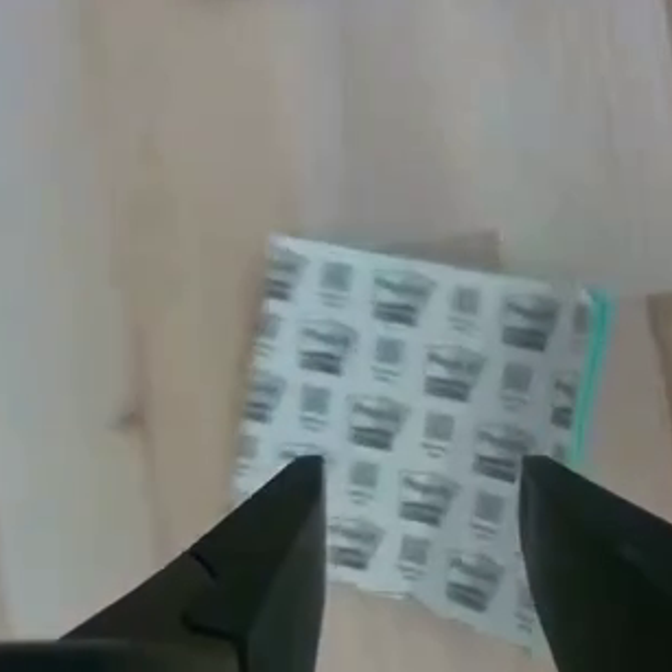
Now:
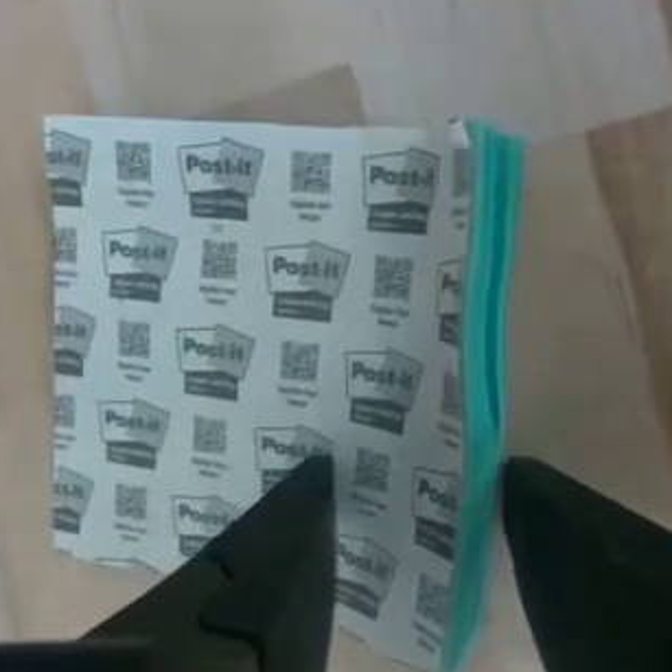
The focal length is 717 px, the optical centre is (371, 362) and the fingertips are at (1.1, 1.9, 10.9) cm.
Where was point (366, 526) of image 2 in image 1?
[480, 546]
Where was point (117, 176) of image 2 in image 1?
[321, 284]
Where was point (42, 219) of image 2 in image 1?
[247, 307]
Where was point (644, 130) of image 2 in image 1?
out of view
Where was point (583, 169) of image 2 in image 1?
[642, 319]
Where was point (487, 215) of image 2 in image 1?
[587, 344]
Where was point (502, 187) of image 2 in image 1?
[602, 329]
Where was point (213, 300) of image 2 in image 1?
[380, 378]
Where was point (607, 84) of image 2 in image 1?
[662, 268]
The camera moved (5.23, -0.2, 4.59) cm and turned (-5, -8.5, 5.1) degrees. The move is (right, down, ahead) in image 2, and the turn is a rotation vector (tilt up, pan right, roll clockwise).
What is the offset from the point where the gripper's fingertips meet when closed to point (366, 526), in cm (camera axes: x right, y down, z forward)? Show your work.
Match in image 1: (480, 546)
Lens distortion: small
Corrected for the turn = (480, 546) rotated by (5, 8.5, -5.1) degrees = (603, 471)
Parallax in x = 603 - 366 = 237 px
Pixels from centre = 603 - 371 = 232 px
Depth = (focal length · move right - pixels from centre · move ahead) / parallax = (717 · 5.23 - 232 · 4.59) / 237 = (3749.91 - 1064.88) / 237 = 2685.03 / 237 = 11.3 cm
Right of the camera = (x - centre x) · depth / focal length = (366 - 371) · 11.3 / 717 = -0.1 cm
Down from the camera = (y - centre y) · depth / focal length = (526 - 362) · 11.3 / 717 = 2.6 cm
From the fingertips = (right, down, depth) - fingertips = (-0.1, 2.6, 11.3) - (1.1, 1.9, 10.9) = (-1.2, 0.7, 0.4) cm
If I closed now, would that point be between the fingertips? yes
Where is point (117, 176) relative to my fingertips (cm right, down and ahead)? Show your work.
Match in image 1: (321, 284)
Lens distortion: small
Corrected for the turn = (321, 284) rotated by (5, 8.5, -5.1) degrees = (418, 220)
Parallax in x = 418 - 117 = 301 px
Pixels from centre = 418 - 371 = 47 px
Depth = (focal length · move right - pixels from centre · move ahead) / parallax = (717 · 5.23 - 47 · 4.59) / 301 = (3749.91 - 215.73) / 301 = 3534.18 / 301 = 11.7 cm
Right of the camera = (x - centre x) · depth / focal length = (117 - 371) · 11.7 / 717 = -4.1 cm
Down from the camera = (y - centre y) · depth / focal length = (176 - 362) · 11.7 / 717 = -3.0 cm
From the fingertips = (right, down, depth) - fingertips = (-4.1, -3.0, 11.7) - (1.1, 1.9, 10.9) = (-5.2, -4.9, 0.8) cm
If I closed now, would that point be between the fingertips? no
